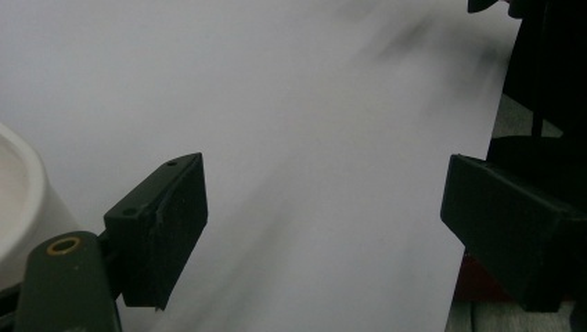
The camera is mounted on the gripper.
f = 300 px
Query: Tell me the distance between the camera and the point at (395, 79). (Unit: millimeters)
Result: 280 millimetres
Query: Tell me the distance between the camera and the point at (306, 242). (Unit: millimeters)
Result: 175 millimetres
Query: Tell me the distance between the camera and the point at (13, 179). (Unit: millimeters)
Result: 75 millimetres
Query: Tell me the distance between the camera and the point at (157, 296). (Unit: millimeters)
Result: 69 millimetres
